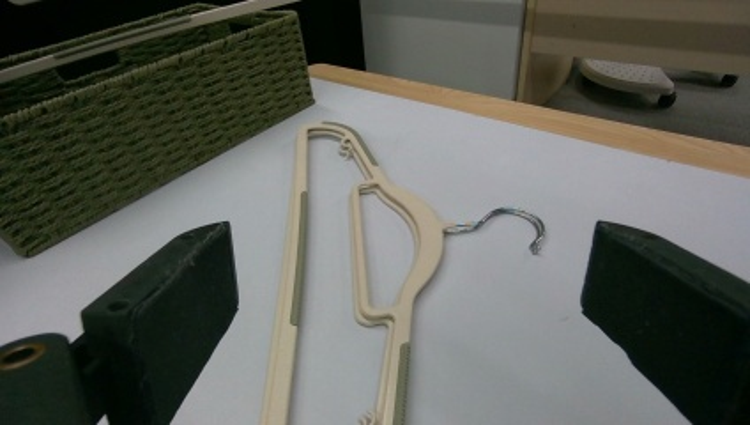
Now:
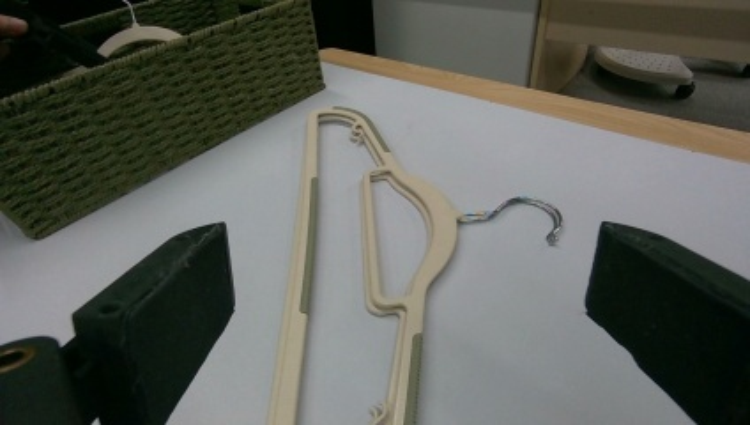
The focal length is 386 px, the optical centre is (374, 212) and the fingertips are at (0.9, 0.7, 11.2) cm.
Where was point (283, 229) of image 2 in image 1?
[274, 243]
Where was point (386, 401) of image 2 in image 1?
[375, 410]
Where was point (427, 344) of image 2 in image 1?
[414, 353]
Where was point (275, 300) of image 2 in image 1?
[265, 313]
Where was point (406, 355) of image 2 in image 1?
[394, 364]
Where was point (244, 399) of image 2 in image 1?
[236, 412]
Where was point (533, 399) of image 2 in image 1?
[521, 403]
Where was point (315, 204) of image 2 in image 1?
[305, 218]
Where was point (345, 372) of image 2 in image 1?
[335, 383]
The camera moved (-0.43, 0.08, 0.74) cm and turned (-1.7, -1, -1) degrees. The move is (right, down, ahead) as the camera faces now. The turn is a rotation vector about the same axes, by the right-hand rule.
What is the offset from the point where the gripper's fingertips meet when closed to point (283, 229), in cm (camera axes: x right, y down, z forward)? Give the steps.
Same point in image 1: (274, 243)
Lens distortion: small
Corrected for the turn = (274, 243) rotated by (1.7, 1, 1) degrees = (281, 230)
Disparity in x = 281 - 283 = -2 px, too small to triangulate
Depth by eye ~ 33.1 cm
Right of the camera = (x - centre x) * depth / focal length = (283 - 374) * 33.1 / 386 = -7.8 cm
Down from the camera = (y - centre y) * depth / focal length = (229 - 212) * 33.1 / 386 = 1.5 cm
From the fingertips = (right, down, depth) - fingertips = (-7.8, 1.5, 33.1) - (0.9, 0.7, 11.2) = (-8.7, 0.8, 21.9) cm
Between the fingers? no
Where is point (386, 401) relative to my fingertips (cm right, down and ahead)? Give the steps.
Same point in image 1: (375, 410)
Lens distortion: small
Corrected for the turn = (375, 410) rotated by (1.7, 1, 1) degrees = (378, 396)
Disparity in x = 378 - 386 = -8 px, too small to triangulate
Depth by eye ~ 21.2 cm
Right of the camera = (x - centre x) * depth / focal length = (386 - 374) * 21.2 / 386 = 0.7 cm
Down from the camera = (y - centre y) * depth / focal length = (401 - 212) * 21.2 / 386 = 10.4 cm
From the fingertips = (right, down, depth) - fingertips = (0.7, 10.4, 21.2) - (0.9, 0.7, 11.2) = (-0.2, 9.7, 10.0) cm
Between the fingers? no
